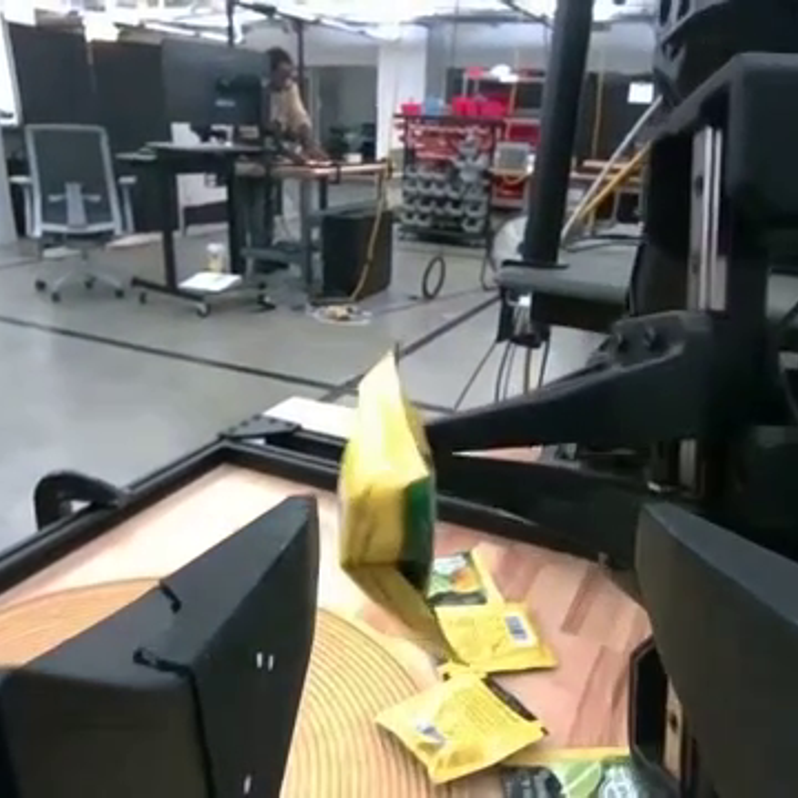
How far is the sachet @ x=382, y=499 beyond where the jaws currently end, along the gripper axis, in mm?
11 millimetres.
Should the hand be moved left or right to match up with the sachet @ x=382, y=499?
Left.
